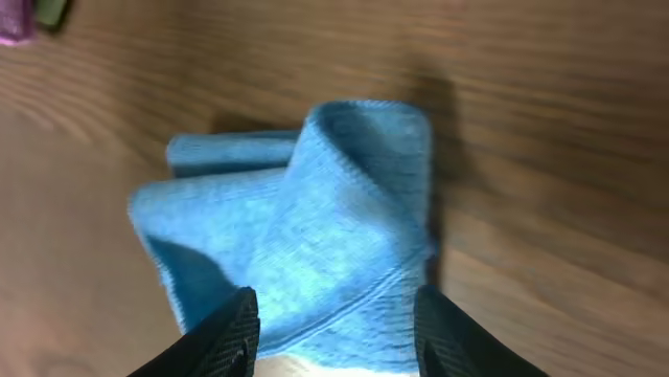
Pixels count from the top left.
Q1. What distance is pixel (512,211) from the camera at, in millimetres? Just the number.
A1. 149

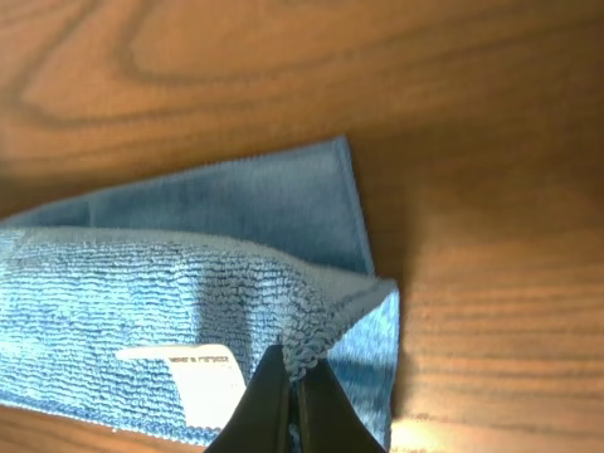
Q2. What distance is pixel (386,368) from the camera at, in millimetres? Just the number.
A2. 155

